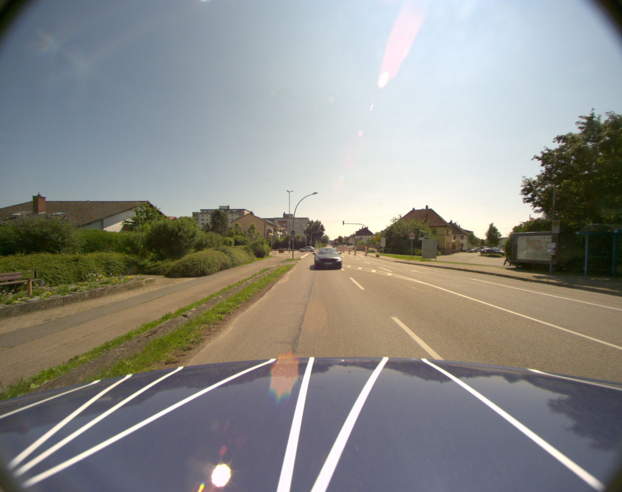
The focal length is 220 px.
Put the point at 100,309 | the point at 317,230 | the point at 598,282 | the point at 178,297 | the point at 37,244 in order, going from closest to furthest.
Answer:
the point at 100,309 < the point at 178,297 < the point at 598,282 < the point at 37,244 < the point at 317,230

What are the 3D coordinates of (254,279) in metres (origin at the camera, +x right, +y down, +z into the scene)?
(-2.93, 1.53, 10.97)

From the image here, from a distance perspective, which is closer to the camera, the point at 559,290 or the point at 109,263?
the point at 559,290

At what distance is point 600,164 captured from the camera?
498 inches

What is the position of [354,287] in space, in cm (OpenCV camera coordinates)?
(168, 154, 866)

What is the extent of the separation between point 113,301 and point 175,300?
88.1 inches

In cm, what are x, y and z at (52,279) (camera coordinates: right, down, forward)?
(-1124, 135, 946)

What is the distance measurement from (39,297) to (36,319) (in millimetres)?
1530

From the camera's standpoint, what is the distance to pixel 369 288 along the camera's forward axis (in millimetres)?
8383

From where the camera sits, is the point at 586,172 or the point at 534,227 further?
the point at 534,227

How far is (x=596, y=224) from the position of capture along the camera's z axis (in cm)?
1225

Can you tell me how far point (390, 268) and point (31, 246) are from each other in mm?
21268

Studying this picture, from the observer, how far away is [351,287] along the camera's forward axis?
8549 millimetres

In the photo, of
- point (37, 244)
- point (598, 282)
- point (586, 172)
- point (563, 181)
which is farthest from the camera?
point (563, 181)

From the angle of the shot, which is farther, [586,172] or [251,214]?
[251,214]

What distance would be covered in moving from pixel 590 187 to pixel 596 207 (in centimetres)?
221

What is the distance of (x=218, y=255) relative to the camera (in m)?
15.3

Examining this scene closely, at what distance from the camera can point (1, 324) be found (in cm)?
527

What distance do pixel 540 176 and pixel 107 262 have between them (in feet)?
88.1

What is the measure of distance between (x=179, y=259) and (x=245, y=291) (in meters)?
10.4

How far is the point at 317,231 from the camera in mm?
73591

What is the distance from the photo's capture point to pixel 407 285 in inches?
359

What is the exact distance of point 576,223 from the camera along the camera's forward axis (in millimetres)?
14157
